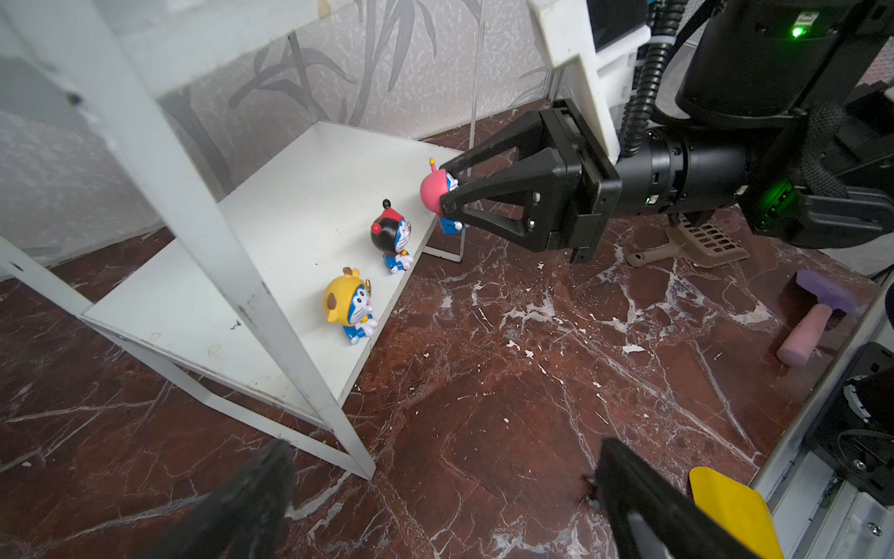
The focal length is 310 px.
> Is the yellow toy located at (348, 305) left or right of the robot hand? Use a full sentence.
Compared with the jaws, the yellow toy located at (348, 305) is off to the left.
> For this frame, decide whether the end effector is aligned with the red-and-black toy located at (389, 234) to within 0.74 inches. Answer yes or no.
No.
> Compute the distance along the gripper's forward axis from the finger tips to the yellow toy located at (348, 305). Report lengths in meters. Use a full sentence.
Looking down the gripper's axis, the fingertips are behind the yellow toy located at (348, 305) by 0.098 meters.
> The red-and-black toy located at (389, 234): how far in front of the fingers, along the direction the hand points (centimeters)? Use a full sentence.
The approach-axis offset between the TCP and the red-and-black toy located at (389, 234) is 15.0 centimeters.
